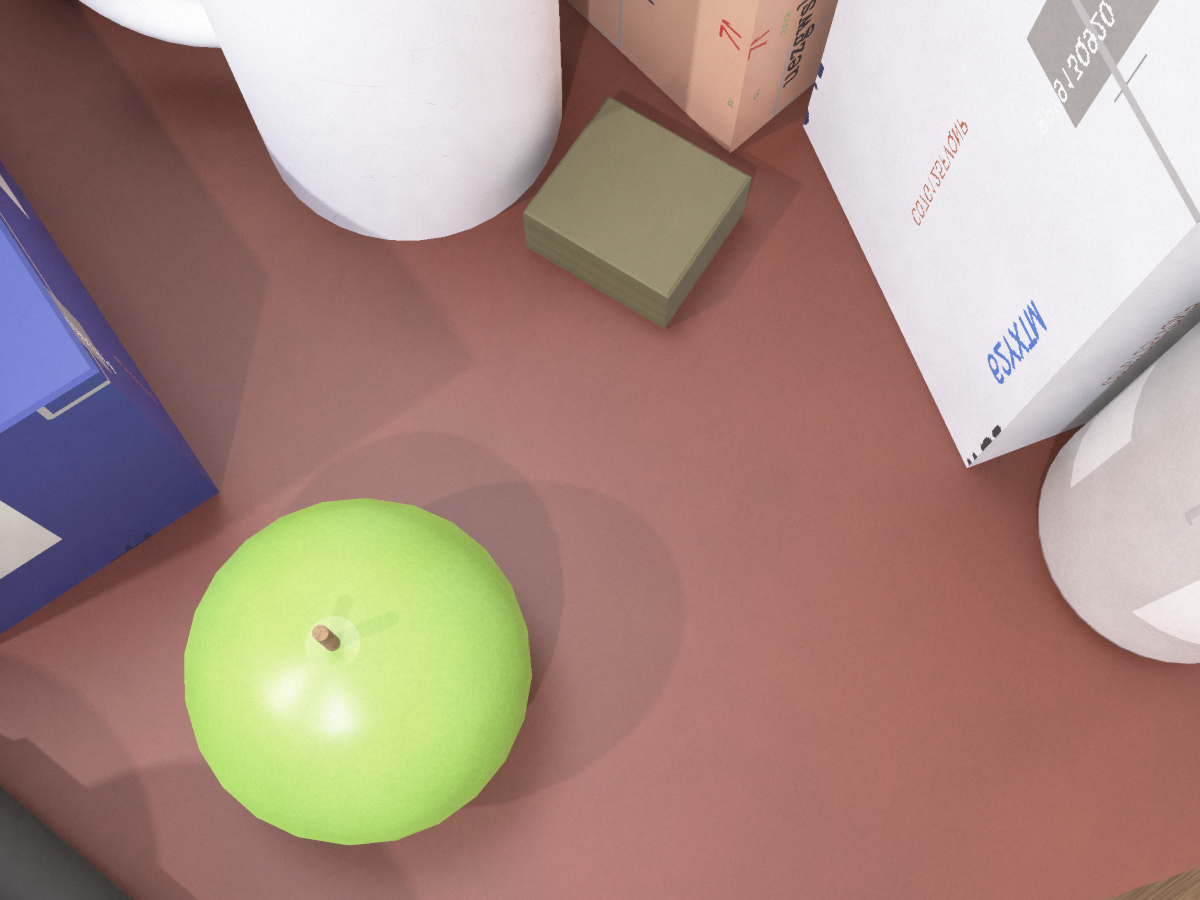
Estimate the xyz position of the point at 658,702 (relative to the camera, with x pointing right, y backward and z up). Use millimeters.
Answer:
(11, -265, -49)

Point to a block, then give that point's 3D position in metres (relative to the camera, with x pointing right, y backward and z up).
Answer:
(636, 211), at (0.007, -0.277, 0.049)

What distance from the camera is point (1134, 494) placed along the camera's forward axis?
0.735 feet

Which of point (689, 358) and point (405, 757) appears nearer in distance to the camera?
point (405, 757)

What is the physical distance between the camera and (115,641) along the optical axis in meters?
0.268

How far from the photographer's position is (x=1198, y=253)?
0.187 meters

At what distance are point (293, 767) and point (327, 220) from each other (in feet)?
0.427

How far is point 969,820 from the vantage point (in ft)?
0.848

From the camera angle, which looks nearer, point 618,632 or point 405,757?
point 405,757

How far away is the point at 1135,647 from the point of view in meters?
0.260

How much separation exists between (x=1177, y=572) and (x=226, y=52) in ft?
0.626

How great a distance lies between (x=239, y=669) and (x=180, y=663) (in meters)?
0.058

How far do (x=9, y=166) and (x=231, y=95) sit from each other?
5.1 centimetres

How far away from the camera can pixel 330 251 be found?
29.3cm

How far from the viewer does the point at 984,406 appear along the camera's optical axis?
0.258 meters

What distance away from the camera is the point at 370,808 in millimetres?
216

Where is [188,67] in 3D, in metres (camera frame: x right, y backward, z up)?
(-0.093, -0.306, 0.086)

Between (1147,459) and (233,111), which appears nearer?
(1147,459)
